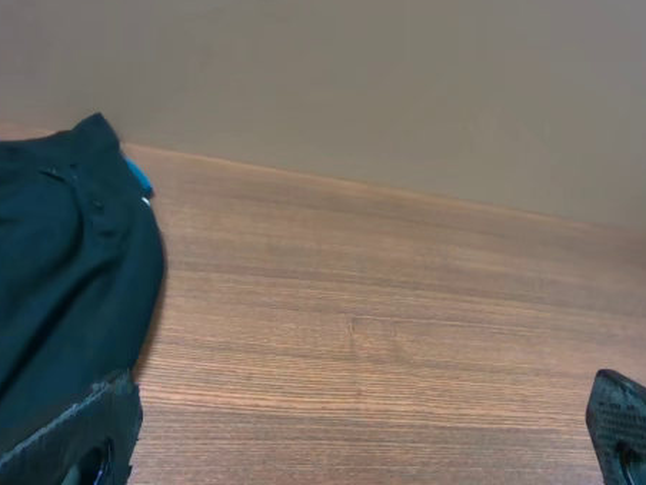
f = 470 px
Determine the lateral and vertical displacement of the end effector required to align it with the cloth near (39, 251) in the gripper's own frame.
The gripper should go 23.2 cm to the left and 8.5 cm down.
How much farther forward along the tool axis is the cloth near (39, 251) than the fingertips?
Looks like 21.4 cm.
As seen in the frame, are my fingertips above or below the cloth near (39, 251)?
The fingertips appear below the cloth near (39, 251) in the frame.
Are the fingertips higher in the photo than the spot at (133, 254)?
No.
